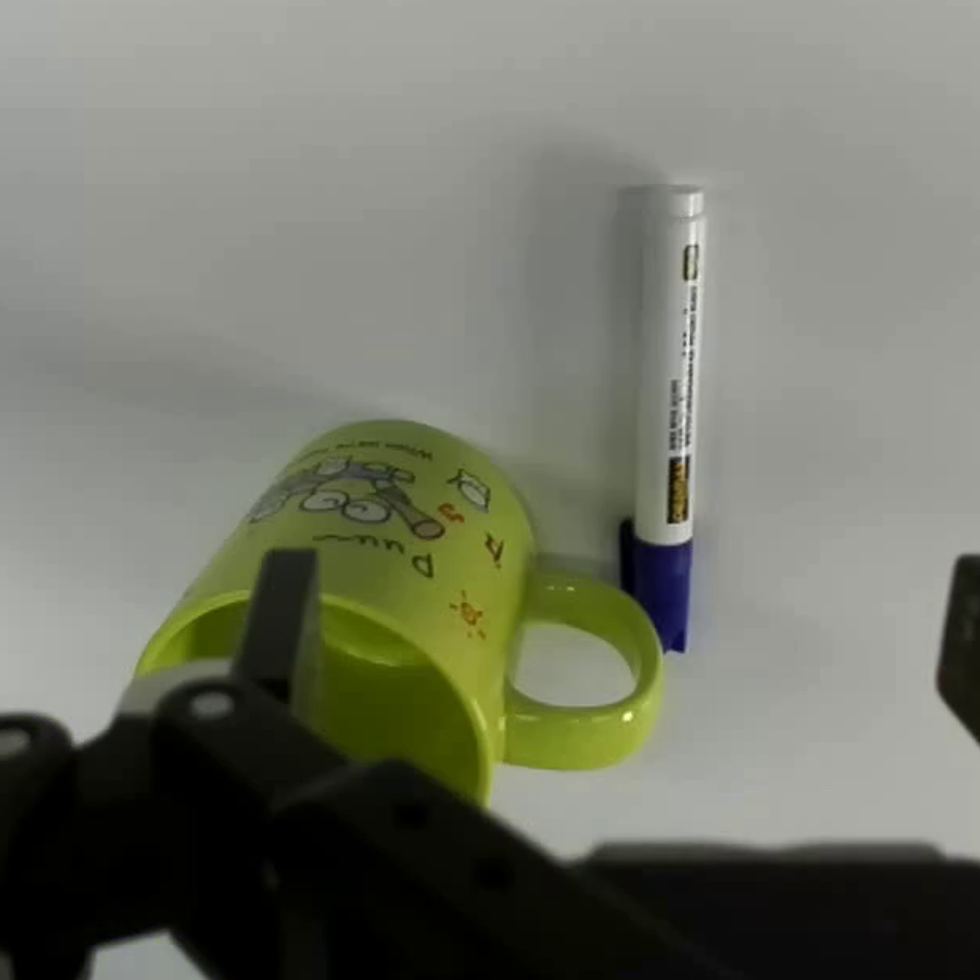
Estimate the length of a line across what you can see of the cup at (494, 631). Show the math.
True size ≈ 11.0 cm
Opposite edges: (235, 530), (659, 695)
Apparent size = √((659 − 235)² + (695 − 530)²) = 455 px
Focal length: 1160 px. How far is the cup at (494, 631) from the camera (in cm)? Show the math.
Distance = focal length × true size / apparent size = 1160 × 11.0 / 455 = 28.0 cm
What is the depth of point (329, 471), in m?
0.30
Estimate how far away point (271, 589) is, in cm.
14.3
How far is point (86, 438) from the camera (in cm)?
36.0
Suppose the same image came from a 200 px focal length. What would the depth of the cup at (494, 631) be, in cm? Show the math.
Distance = focal length × true size / apparent size = 200 × 11.0 / 455 = 4.8 cm
